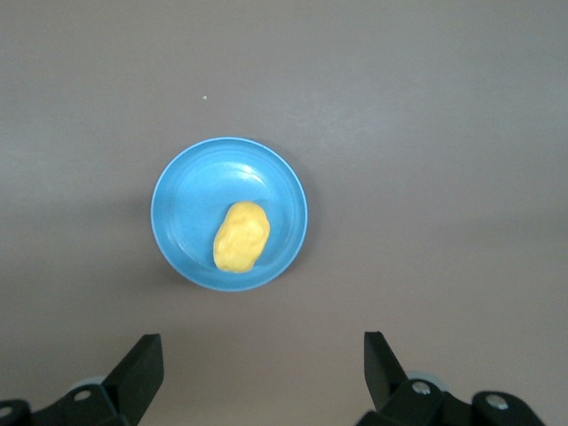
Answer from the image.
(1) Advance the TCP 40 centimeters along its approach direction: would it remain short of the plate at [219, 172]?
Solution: No.
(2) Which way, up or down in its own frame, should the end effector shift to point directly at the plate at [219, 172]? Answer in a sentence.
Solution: In the gripper's own frame, pointing straight at the plate at [219, 172] requires the gripper to move up.
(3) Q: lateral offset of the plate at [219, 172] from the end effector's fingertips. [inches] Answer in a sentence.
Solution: Laterally, the plate at [219, 172] lies away from the gripper tips by 2.8 inches left.
